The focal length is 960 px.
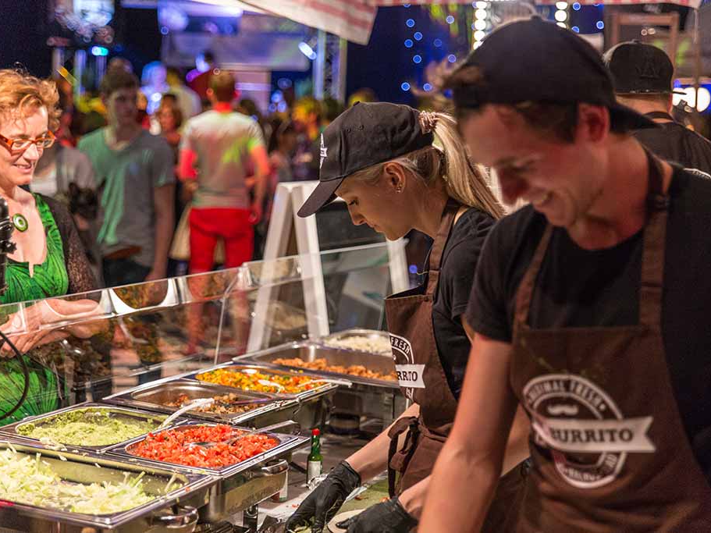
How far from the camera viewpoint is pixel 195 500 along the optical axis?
2486 mm

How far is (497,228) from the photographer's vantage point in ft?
5.09

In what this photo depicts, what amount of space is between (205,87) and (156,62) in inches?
181

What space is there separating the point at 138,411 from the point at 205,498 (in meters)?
0.78

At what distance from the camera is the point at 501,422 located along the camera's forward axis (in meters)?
1.54

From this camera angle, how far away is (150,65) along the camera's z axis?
1573 cm

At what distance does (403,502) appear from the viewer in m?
2.11

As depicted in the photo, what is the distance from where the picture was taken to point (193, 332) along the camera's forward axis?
3930 mm

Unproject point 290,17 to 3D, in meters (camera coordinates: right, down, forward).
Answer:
(-0.24, -0.91, 3.50)

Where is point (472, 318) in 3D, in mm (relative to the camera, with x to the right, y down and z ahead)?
(189, 83, 1548)

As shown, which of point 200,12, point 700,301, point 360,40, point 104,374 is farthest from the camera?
point 200,12

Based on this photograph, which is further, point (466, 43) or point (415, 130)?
point (466, 43)

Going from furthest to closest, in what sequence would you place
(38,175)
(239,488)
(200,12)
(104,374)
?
(200,12) → (38,175) → (104,374) → (239,488)

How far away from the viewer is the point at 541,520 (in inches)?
61.4

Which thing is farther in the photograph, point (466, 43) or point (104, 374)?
point (466, 43)

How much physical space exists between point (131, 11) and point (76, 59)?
45.3 inches

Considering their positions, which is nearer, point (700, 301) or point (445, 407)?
point (700, 301)

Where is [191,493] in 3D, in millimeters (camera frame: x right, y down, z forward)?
(-418, 580, 2454)

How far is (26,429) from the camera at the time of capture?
9.52 ft

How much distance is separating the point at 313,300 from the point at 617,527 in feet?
10.7

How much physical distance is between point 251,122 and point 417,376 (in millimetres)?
5455

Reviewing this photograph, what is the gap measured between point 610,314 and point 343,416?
2.62 m

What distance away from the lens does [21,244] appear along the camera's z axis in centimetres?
340
